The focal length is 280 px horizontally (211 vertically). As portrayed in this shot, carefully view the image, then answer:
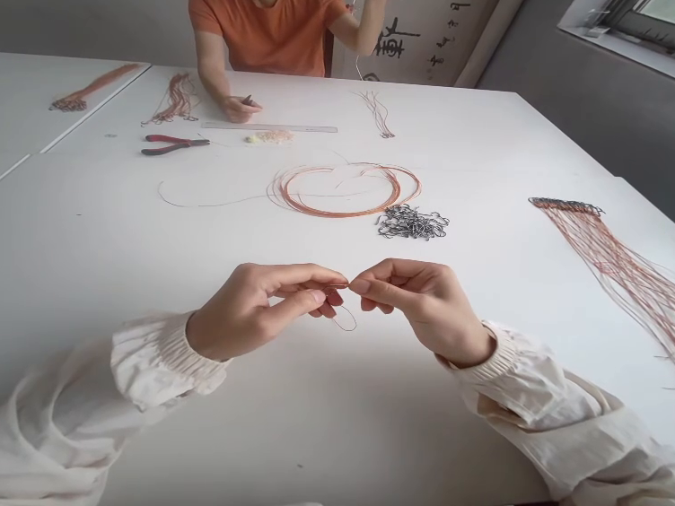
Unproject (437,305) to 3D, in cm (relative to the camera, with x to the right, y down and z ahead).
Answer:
(7.4, 5.1, 21.6)

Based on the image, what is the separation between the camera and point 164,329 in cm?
22.6

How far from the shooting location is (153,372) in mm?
203

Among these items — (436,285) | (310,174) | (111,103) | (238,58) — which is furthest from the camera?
(238,58)

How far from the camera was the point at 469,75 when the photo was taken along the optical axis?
133.8 centimetres

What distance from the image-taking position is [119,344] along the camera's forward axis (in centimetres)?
21.0

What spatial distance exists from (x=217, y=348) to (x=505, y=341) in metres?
0.216

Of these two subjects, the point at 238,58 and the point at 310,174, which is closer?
the point at 310,174

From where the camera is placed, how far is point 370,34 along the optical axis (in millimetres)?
643

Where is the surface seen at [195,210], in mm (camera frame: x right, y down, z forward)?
(-232, -93, 463)

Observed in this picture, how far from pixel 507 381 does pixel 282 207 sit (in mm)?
403

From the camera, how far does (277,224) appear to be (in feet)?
1.484

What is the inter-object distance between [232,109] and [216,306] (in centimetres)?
60.2

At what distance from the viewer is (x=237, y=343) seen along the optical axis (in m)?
0.202

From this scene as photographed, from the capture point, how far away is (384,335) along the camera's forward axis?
1.169ft

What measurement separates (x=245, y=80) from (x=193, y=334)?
975 mm

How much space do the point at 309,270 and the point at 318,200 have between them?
0.292 meters

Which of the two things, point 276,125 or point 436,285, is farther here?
point 276,125

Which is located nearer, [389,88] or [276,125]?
[276,125]

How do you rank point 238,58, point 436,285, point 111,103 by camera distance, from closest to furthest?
point 436,285 < point 111,103 < point 238,58

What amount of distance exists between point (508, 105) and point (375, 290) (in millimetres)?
966

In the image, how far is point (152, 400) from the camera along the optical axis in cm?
19.5

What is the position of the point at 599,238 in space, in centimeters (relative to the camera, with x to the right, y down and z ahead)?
(47.3, -3.6, 49.7)
